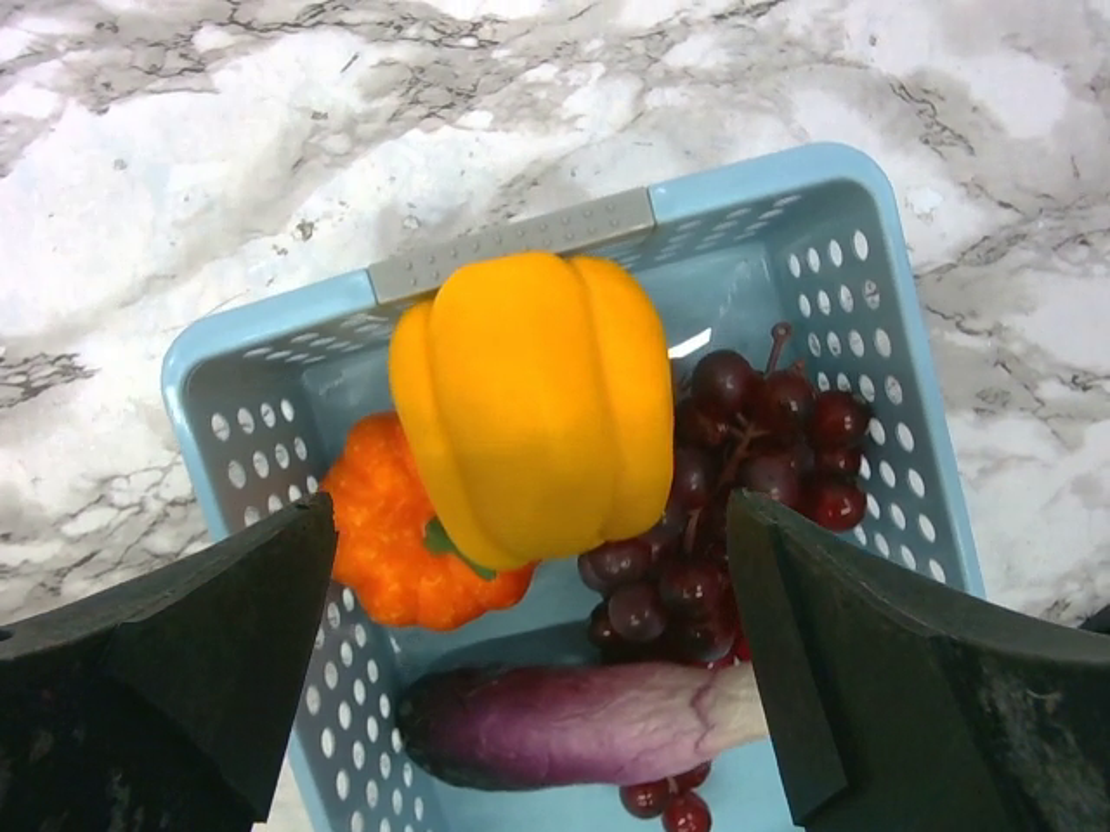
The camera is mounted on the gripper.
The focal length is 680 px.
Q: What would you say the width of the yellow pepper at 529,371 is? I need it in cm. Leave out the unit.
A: 7.5
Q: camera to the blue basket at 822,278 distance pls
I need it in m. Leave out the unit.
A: 0.227
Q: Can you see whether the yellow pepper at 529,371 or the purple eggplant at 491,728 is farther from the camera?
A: purple eggplant
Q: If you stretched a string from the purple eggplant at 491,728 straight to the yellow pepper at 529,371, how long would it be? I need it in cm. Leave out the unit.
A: 12.9
